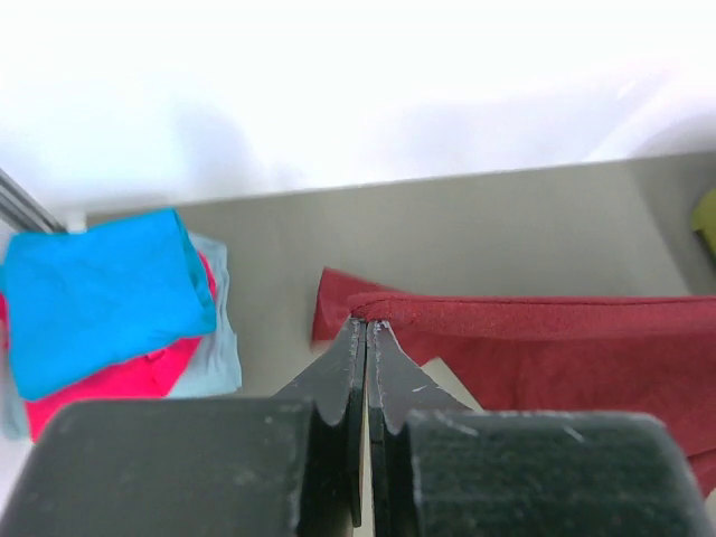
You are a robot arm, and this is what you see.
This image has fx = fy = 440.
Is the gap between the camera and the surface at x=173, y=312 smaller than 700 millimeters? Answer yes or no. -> Yes
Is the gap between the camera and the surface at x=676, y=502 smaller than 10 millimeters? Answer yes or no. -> No
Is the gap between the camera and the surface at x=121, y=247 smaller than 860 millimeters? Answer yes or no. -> Yes
